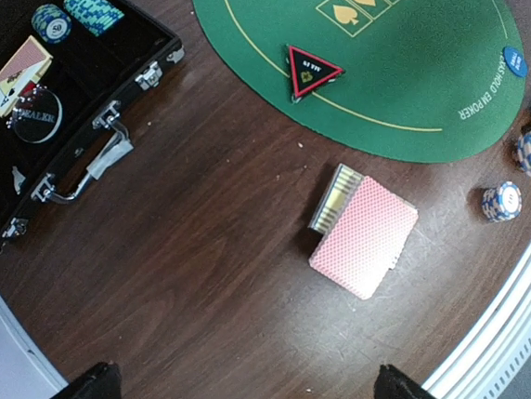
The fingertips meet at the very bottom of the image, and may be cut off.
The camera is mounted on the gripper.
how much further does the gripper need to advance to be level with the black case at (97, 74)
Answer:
about 25.1 cm
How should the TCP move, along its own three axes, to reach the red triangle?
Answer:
right: 8.3 cm, then up: 11.2 cm, then forward: 25.8 cm
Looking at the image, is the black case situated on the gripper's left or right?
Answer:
left
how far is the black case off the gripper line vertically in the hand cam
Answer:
up: 11.4 cm
